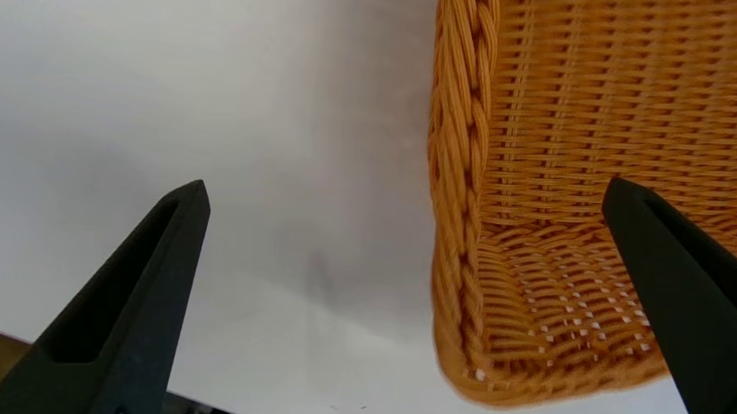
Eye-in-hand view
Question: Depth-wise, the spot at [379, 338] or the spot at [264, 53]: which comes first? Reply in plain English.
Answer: The spot at [264, 53] is nearer.

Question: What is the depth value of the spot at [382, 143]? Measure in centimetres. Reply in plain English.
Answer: Estimated at 23.2 cm.

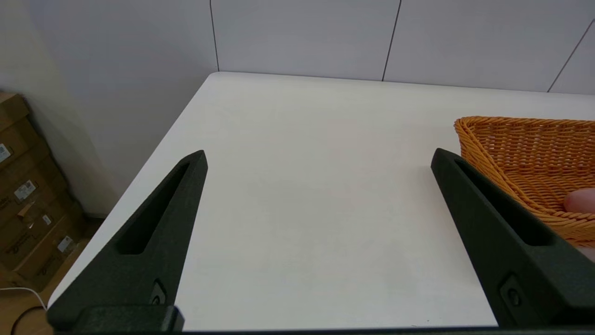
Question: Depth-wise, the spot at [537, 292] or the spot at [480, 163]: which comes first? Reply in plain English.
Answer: The spot at [537, 292] is nearer.

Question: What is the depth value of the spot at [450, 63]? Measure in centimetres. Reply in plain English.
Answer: Estimated at 69.5 cm.

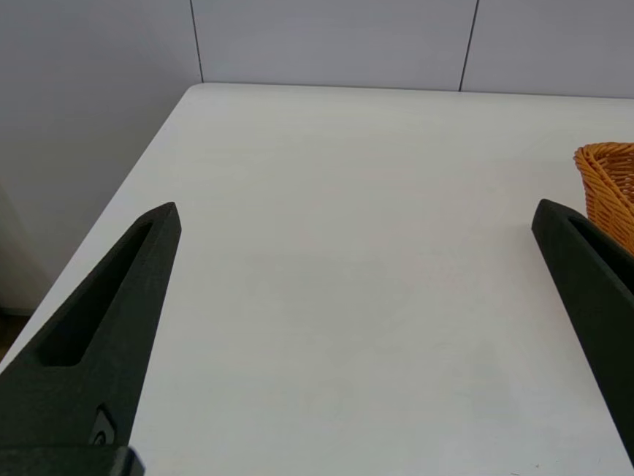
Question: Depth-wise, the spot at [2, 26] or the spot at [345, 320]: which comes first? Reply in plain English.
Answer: The spot at [345, 320] is nearer.

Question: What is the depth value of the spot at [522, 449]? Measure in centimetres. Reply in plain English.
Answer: Estimated at 29.3 cm.

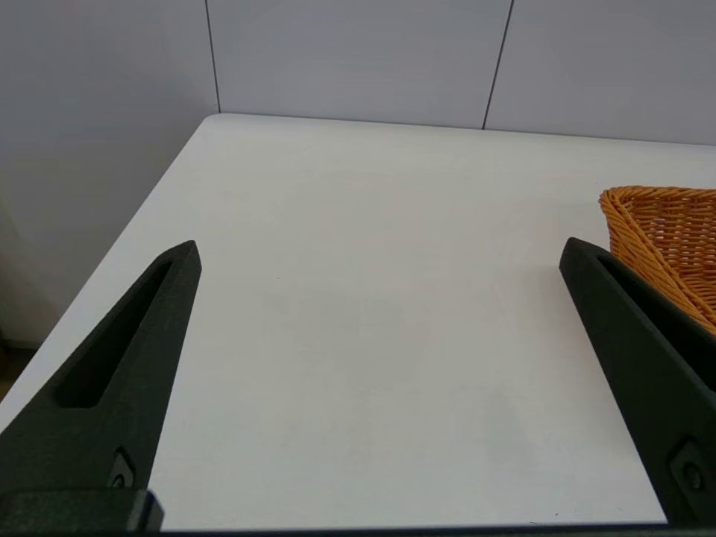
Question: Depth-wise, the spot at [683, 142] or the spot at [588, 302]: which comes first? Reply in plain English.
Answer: The spot at [588, 302] is nearer.

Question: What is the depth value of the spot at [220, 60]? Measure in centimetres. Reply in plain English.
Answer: Estimated at 67.4 cm.

